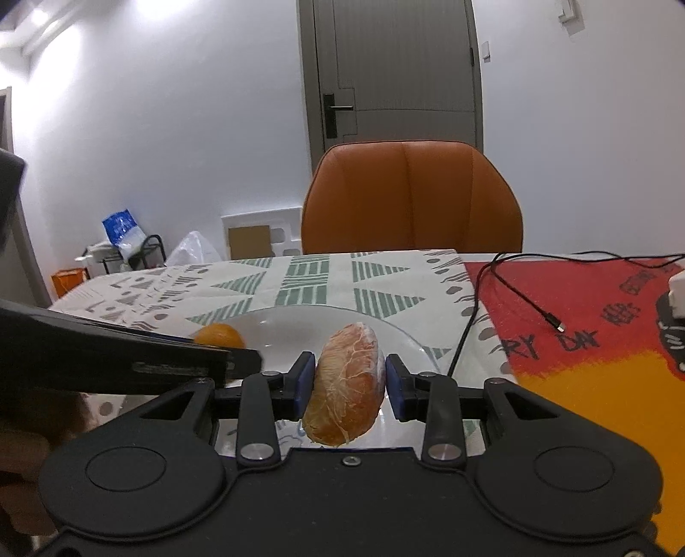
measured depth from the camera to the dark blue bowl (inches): not in frame
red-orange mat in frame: yes
